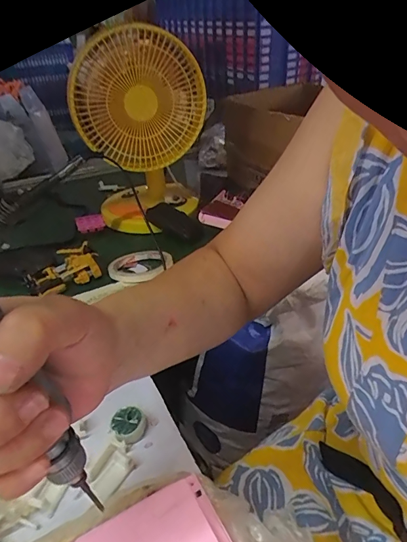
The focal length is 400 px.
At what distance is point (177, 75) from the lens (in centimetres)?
62.8

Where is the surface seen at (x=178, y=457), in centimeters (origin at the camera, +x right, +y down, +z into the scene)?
(-2.3, 17.4, 37.0)

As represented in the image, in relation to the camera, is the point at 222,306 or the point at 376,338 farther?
the point at 222,306

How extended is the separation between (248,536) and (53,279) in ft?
1.426

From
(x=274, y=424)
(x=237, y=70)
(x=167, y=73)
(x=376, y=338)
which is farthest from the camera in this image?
(x=237, y=70)

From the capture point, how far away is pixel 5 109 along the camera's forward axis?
1.718 meters

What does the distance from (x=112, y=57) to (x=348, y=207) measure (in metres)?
0.498

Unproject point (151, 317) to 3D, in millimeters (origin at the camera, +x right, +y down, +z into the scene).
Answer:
(-37, 33, 280)

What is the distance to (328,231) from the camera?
306 millimetres

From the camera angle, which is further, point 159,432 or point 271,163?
point 271,163

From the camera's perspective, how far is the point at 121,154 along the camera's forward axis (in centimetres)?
66.1

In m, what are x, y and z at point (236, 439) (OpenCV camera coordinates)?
(0.066, 0.337, 0.790)

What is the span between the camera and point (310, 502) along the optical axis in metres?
0.387

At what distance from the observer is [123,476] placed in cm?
35.6

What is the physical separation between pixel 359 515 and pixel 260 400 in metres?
0.366

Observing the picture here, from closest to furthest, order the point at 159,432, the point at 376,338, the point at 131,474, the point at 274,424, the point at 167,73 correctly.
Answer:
the point at 376,338 < the point at 131,474 < the point at 159,432 < the point at 167,73 < the point at 274,424

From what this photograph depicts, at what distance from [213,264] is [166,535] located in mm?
222

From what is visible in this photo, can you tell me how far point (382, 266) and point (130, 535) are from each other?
244 mm

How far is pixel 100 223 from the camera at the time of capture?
781mm

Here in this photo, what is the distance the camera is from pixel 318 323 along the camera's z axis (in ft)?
2.209

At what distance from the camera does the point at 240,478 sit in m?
0.418

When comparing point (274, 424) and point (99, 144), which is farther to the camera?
point (274, 424)

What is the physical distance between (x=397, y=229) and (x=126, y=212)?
58.0 cm
